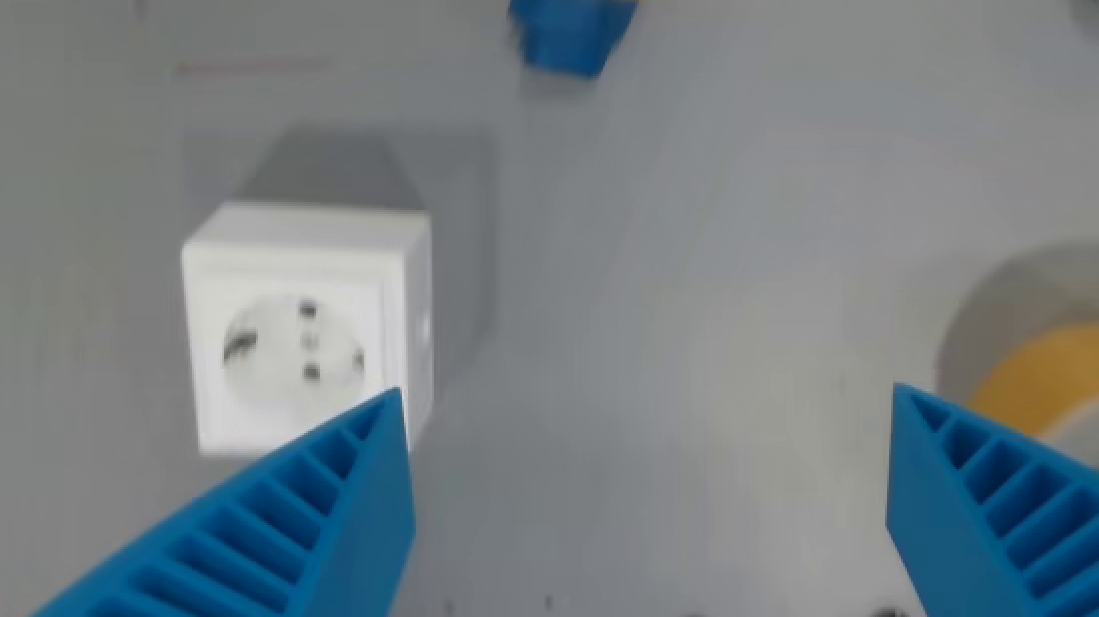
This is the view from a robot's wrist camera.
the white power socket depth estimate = 14 inches
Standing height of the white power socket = 2 inches
